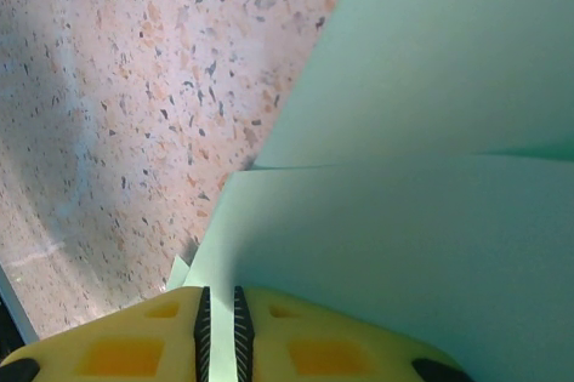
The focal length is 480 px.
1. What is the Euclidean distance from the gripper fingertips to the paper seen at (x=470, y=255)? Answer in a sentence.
It measures 50 mm.
